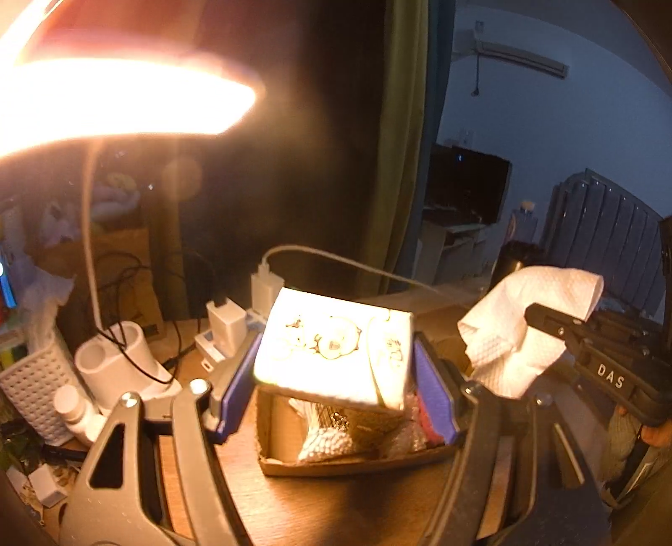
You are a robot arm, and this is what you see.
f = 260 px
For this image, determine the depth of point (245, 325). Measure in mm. That's 257 mm.
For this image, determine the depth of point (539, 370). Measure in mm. That's 126 mm.
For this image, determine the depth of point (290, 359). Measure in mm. That's 96 mm.
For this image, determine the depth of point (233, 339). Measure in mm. That's 249 mm.
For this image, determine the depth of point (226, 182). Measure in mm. That's 580 mm.
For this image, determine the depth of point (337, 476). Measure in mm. That's 178 mm.
